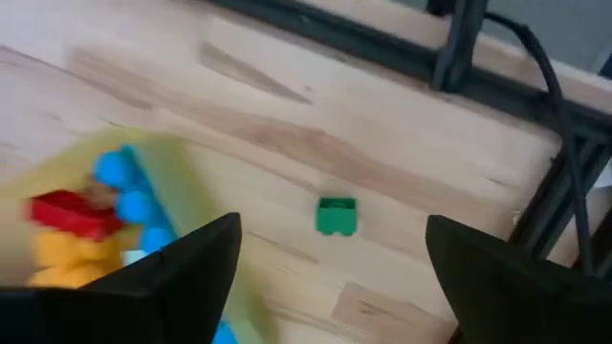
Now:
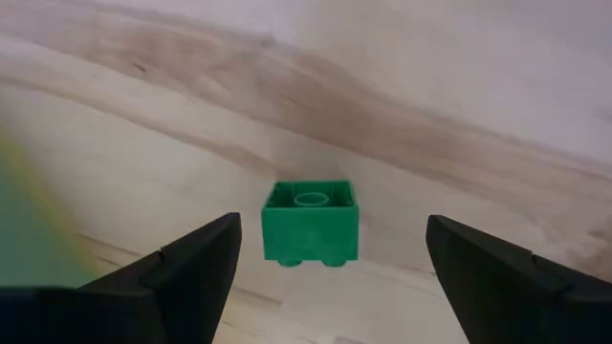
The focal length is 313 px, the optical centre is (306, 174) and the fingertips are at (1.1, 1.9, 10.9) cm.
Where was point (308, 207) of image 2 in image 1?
[335, 208]
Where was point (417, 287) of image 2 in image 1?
[392, 254]
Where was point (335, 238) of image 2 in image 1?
[346, 222]
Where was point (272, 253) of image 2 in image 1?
[319, 227]
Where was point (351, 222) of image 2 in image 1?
[353, 215]
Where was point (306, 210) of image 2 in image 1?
[334, 209]
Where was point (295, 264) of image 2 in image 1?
[329, 233]
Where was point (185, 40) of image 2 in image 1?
[282, 130]
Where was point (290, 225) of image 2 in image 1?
[326, 215]
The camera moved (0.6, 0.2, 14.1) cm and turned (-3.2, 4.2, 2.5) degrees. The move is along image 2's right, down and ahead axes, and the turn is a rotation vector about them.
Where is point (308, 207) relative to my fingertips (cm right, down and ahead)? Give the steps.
Same point in image 1: (335, 208)
Lens distortion: small, but there's too little parallax to triangulate reliably
Estimated depth: about 10.5 cm
Right of the camera = (x - centre x) * depth / focal length = (308 - 306) * 10.5 / 313 = 0.1 cm
Down from the camera = (y - centre y) * depth / focal length = (207 - 174) * 10.5 / 313 = 1.1 cm
Offset = (right, down, depth) - fingertips = (0.1, 1.1, 10.5) - (1.1, 1.9, 10.9) = (-1.0, -0.8, -0.4) cm
Would closing now pinch that exact spot? yes
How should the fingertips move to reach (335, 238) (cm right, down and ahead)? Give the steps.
Same point in image 1: (346, 222)
Lens distortion: small
Corrected for the turn = (346, 222) rotated by (3.2, -4.2, -2.5) degrees = (324, 203)
Parallax in y = 203 - 238 = -35 px
Pixels from centre = 203 - 174 = 29 px
Depth = (focal length * move down - pixels from centre * move ahead) / parallax = (313 * 0.2 - 29 * 14.1) / (-35) = (62.6 - 408.9) / (-35) = -346.3 / (-35) = 9.9 cm
Right of the camera = (x - centre x) * depth / focal length = (335 - 306) * 9.9 / 313 = 0.9 cm
Down from the camera = (y - centre y) * depth / focal length = (238 - 174) * 9.9 / 313 = 2.0 cm
Offset = (right, down, depth) - fingertips = (0.9, 2.0, 9.9) - (1.1, 1.9, 10.9) = (-0.2, 0.1, -1.0) cm
Would closing now pinch that exact spot? yes
